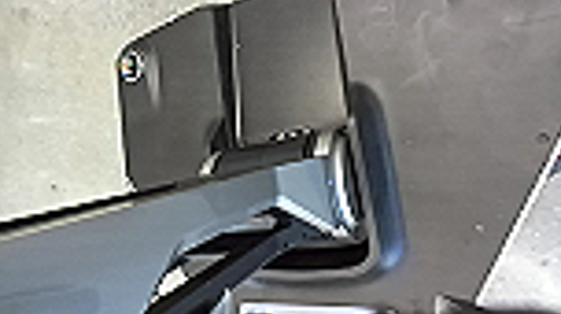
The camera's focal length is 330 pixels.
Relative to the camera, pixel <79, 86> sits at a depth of 104 cm.
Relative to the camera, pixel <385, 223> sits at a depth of 37 cm.
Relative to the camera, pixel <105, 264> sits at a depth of 14 cm.
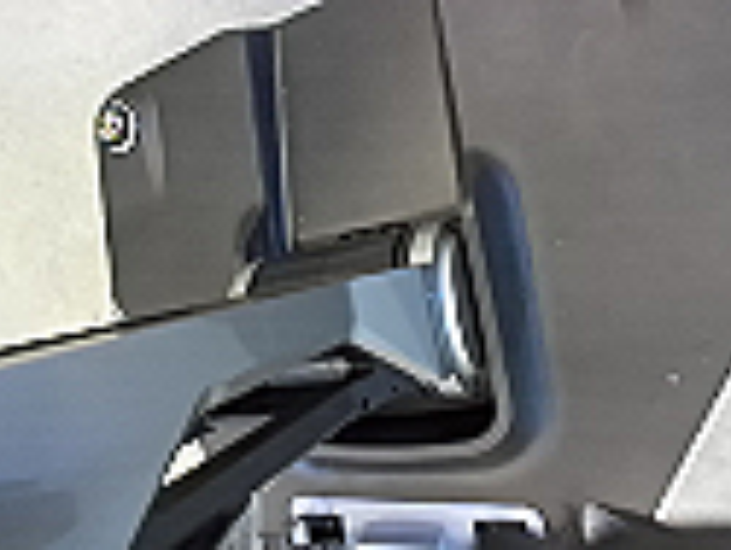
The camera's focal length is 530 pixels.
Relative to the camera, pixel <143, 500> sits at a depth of 15 cm.
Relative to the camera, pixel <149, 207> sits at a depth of 57 cm.
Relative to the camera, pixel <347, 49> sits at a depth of 51 cm.
